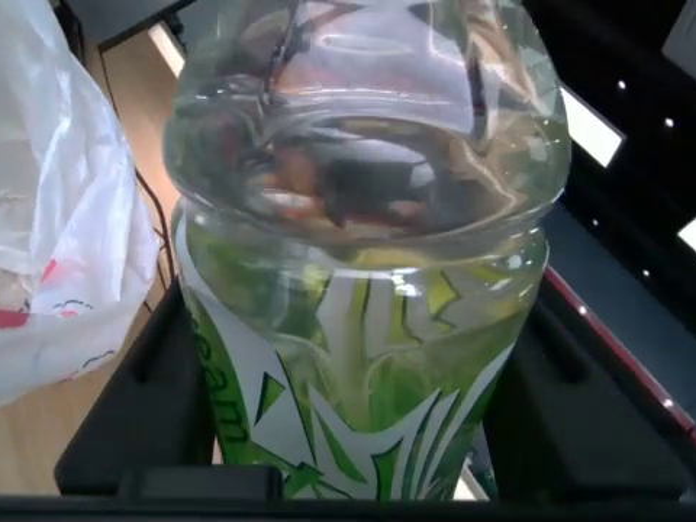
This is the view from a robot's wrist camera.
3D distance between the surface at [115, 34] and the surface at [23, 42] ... 35.7 cm
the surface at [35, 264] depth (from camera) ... 26.5 cm
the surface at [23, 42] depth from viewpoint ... 26.1 cm
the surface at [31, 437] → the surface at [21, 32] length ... 23.7 cm
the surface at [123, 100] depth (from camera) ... 72.5 cm
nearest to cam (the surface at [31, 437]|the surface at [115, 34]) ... the surface at [31, 437]
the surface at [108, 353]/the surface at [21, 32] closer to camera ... the surface at [108, 353]
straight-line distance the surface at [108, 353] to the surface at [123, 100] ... 63.5 cm
